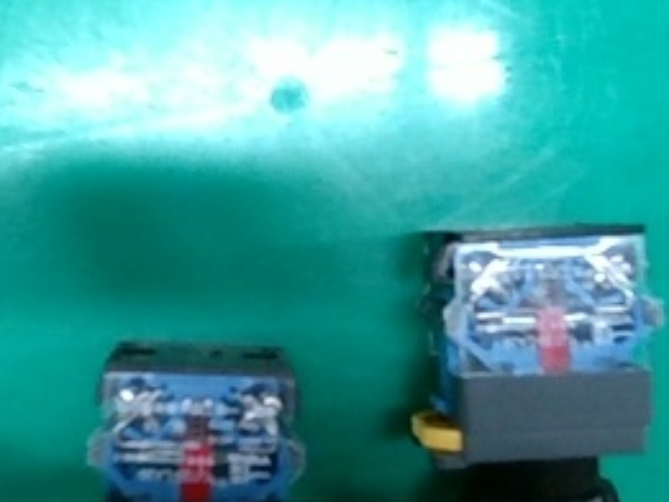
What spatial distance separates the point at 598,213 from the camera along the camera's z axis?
204 mm

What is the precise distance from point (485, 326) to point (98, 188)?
7.7cm

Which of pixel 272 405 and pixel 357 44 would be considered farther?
pixel 357 44

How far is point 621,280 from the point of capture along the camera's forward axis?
175mm

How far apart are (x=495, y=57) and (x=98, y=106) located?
0.257 ft

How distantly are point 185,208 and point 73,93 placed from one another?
31 mm

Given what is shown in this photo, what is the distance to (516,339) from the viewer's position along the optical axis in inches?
6.85

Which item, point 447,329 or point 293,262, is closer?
point 447,329

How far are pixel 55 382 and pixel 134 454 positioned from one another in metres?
0.034

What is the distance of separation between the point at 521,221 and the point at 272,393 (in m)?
0.063

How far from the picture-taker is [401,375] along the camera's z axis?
0.662 feet

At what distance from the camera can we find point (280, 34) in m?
0.192

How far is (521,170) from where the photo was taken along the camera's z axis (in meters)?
0.201

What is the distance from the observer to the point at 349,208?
0.646ft

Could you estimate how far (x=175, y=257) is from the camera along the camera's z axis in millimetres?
193

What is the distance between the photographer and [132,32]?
0.616ft

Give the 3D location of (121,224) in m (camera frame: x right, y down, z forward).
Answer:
(-0.042, -0.005, 0.191)

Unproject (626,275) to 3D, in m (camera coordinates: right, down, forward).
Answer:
(0.049, 0.004, 0.176)

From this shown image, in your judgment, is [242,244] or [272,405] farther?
[242,244]

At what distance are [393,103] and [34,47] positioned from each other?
0.071 m

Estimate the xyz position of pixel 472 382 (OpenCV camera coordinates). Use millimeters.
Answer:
(23, 22, 174)
